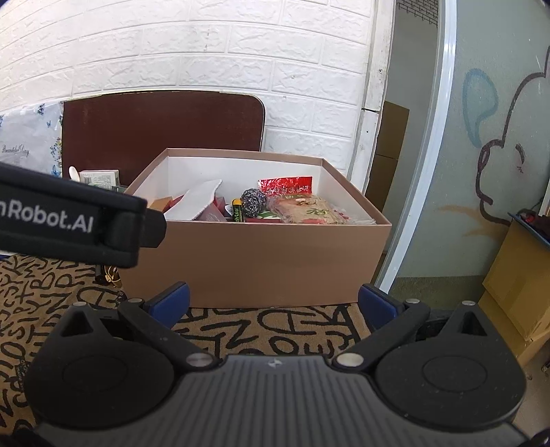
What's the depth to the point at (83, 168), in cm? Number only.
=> 45.9
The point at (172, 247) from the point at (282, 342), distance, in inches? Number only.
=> 5.7
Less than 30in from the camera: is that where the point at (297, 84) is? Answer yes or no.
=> Yes.
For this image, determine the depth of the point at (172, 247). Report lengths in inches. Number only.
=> 8.8
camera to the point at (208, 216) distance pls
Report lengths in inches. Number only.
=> 12.3
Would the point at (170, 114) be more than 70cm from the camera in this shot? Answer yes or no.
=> No.
